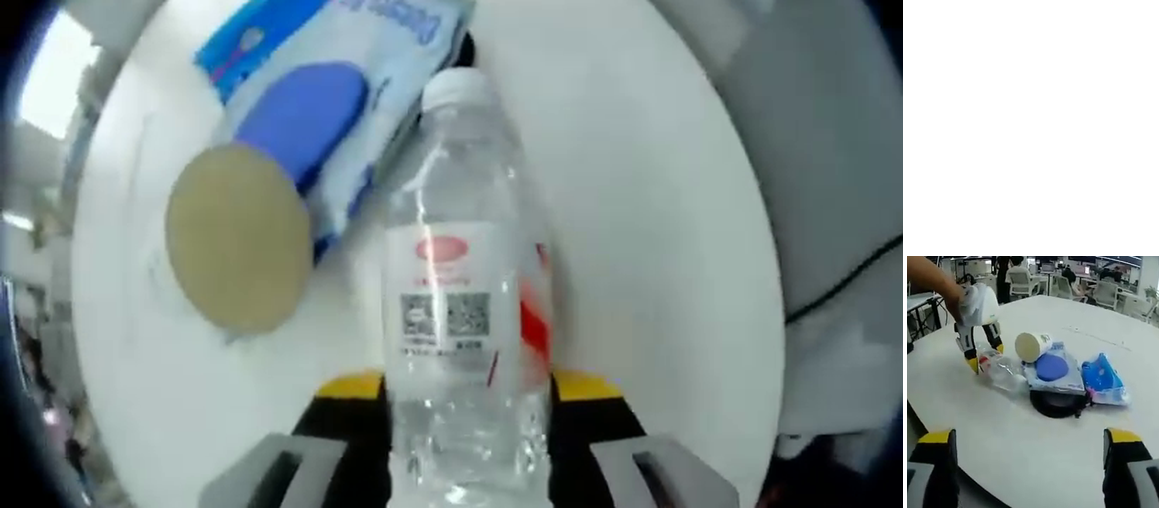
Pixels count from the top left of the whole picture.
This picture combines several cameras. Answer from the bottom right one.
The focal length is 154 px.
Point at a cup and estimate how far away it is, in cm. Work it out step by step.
Location: (1033, 347)
Opposite edges: (1033, 333), (1033, 361)
Size in the image = 361 - 333 = 28 px
Physical size: about 6.5 cm
Depth = focal length * physical size / size in the image = 154 * 6.5 / 28 = 35.8 cm
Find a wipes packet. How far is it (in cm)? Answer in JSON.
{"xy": [1053, 372], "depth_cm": 32.5}
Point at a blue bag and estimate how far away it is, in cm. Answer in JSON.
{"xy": [1102, 379], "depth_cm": 30.6}
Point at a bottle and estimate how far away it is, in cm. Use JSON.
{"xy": [1000, 372], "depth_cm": 30.7}
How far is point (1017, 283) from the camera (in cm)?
276.3
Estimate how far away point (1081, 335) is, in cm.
55.0
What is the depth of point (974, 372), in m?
0.36
